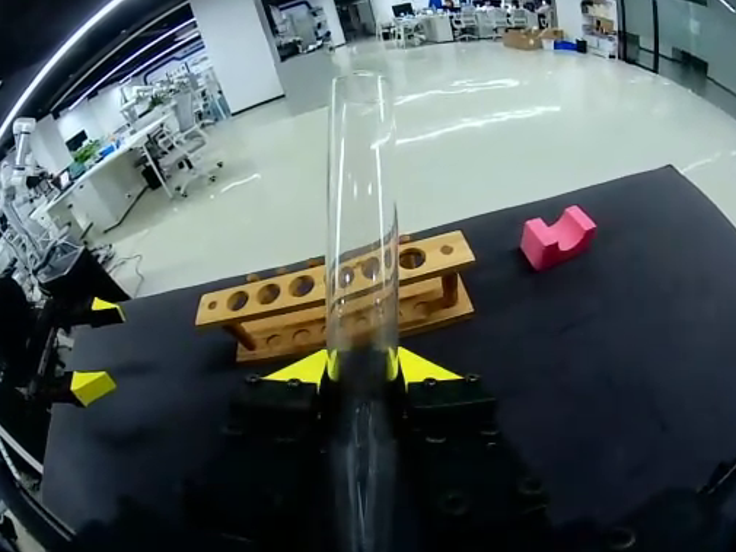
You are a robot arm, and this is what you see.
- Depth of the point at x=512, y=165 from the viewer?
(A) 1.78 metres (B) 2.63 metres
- A
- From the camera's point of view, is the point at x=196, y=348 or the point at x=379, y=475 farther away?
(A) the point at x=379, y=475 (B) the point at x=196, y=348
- B
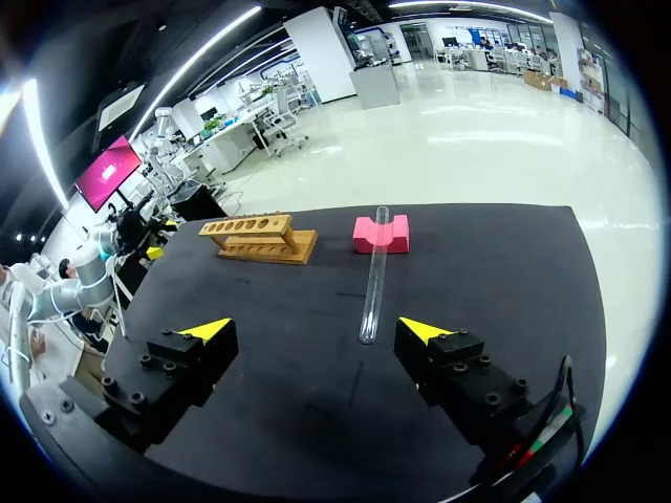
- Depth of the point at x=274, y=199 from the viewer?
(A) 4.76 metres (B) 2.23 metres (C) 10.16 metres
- B
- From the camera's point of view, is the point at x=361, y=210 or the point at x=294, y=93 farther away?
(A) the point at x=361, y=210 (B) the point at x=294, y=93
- B
